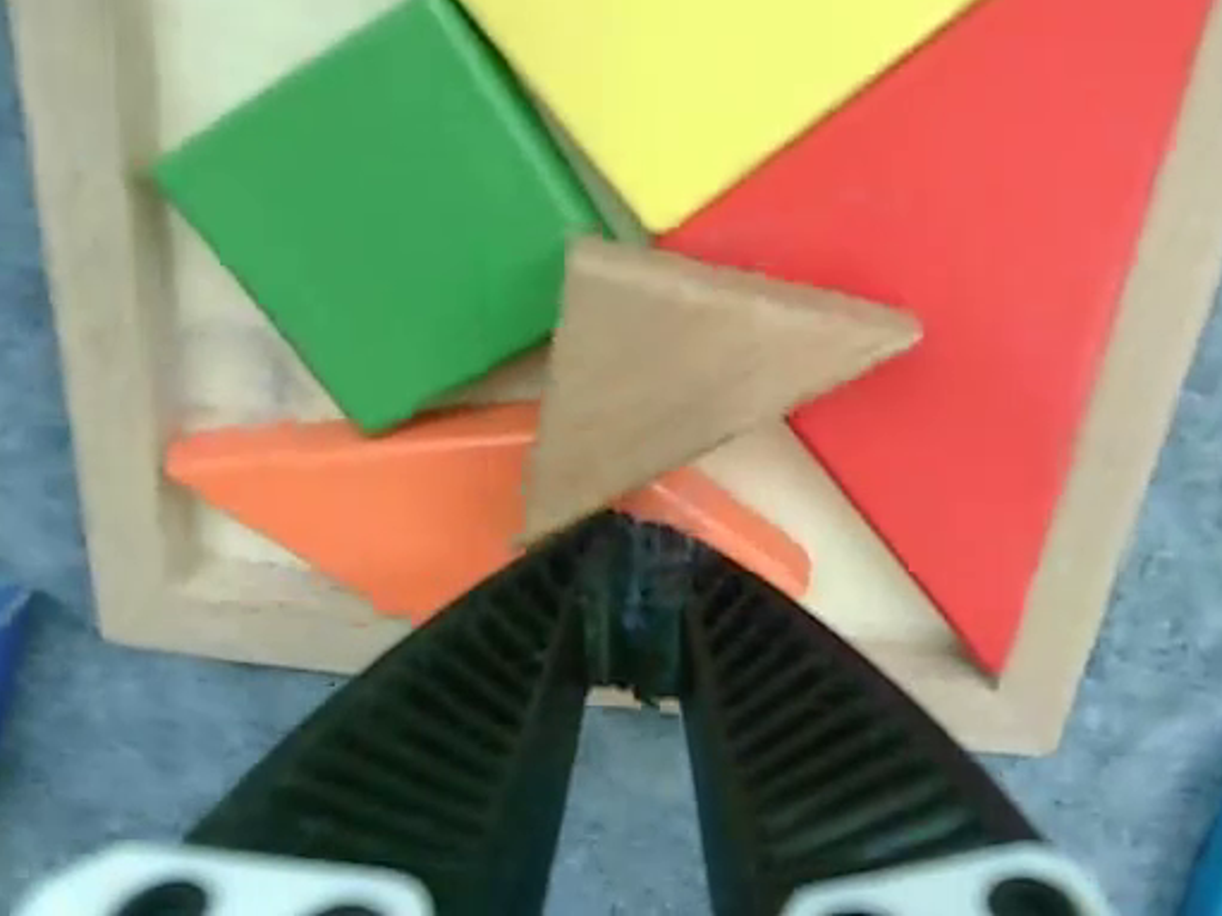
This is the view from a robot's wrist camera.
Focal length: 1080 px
(1) Which direction, right or left, in the image should the green square @ (371, 211) be carried to place it onto the tan triangle @ (680, 367)?
Solution: right
(2) If someone pokes the left side of the large red triangle @ (1041, 292) from the camera's perspective, does it slide closer or farther with respect to the tan triangle @ (680, 367)?
Solution: farther
(3) Scanning the photo from the right edge inward, does the large red triangle @ (1041, 292) show up earlier than the orange triangle @ (371, 498)?
Solution: yes
